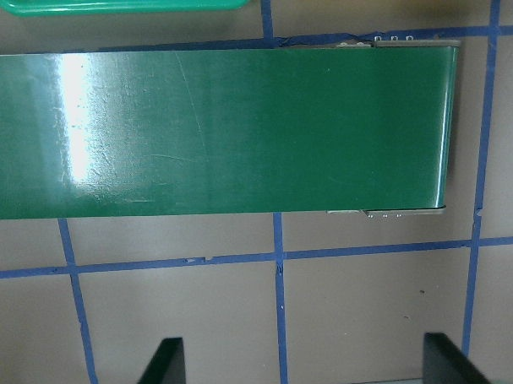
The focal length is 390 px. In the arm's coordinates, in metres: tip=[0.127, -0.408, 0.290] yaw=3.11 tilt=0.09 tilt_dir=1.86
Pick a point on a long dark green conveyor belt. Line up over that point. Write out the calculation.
Long dark green conveyor belt: pixel (111, 134)
Going straight down, the gripper lands at: (275, 201)
Gap right in the picture ~ -0.151 m
Gap up in the picture ~ 0.081 m
Picture right, in the arm's axes = (cos(yaw), sin(yaw)) = (cos(3.11), sin(3.11)) = (-1.000, 0.032)
Picture up, in the arm's axes = (-sin(yaw), cos(yaw)) = (-0.032, -1.000)
Move = gap right * picture right + gap up * picture up = -0.151 * (-1.000, 0.032) + 0.081 * (-0.032, -1.000) = (0.148, -0.086) m
Goal = tip + move = (0.127, -0.408) + (0.148, -0.086) = (0.275, -0.494) m
Distance to move = sqrt(0.148**2 + (-0.086)**2) = 0.171 m
Lined up to begin with (within 0.02 m)? 0.171 >= 0.02, so no
